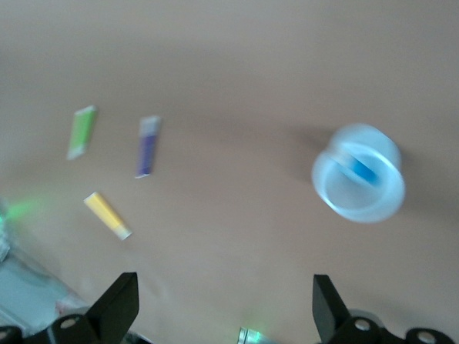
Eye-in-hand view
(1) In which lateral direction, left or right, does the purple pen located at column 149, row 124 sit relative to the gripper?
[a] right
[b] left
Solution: b
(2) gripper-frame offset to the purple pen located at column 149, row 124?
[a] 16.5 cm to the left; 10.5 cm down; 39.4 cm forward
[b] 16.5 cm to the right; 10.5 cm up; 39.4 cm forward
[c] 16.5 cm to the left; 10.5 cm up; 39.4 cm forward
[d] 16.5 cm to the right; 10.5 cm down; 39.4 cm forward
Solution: c
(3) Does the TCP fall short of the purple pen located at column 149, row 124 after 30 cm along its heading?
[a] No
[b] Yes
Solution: b
